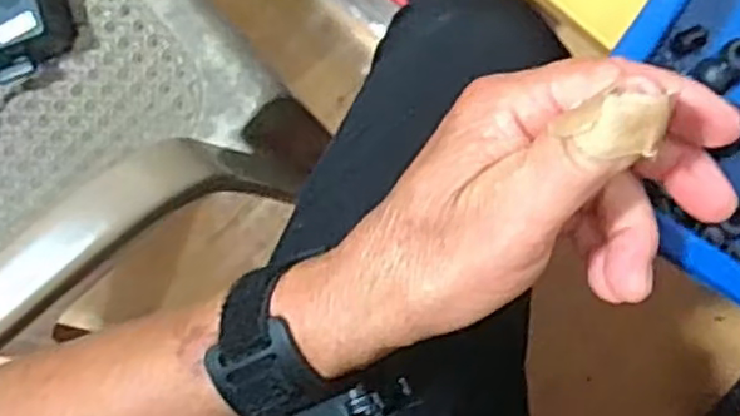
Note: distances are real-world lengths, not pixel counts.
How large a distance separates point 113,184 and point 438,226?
22.7 cm

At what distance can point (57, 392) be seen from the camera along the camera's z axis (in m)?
0.30

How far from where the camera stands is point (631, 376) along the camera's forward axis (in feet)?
2.75

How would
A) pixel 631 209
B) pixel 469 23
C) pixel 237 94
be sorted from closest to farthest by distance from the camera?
pixel 631 209, pixel 469 23, pixel 237 94

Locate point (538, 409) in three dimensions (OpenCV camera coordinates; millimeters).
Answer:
(182, 214, 860)

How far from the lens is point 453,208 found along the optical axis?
0.777 ft

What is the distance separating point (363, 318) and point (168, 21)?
0.40 m

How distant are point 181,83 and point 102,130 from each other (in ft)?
0.23

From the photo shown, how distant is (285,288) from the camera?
275 mm

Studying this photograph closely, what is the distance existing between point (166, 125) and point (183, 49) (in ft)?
0.18

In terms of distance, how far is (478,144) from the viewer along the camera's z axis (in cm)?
24.1

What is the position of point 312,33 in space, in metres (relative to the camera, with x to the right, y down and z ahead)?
(-0.060, -0.197, 0.930)

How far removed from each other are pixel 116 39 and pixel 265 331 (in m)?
0.40

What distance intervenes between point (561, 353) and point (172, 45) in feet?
1.66

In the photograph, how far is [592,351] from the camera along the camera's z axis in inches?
33.26

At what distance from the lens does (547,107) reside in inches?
9.53

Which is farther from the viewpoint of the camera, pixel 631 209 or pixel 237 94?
pixel 237 94

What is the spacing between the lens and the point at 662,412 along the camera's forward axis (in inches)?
32.52

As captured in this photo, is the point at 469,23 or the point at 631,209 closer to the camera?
the point at 631,209

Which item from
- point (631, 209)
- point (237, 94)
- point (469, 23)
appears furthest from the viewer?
point (237, 94)

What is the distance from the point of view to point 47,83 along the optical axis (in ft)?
2.02

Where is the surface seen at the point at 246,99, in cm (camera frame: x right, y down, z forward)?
(-8.2, -7.4, 57.2)
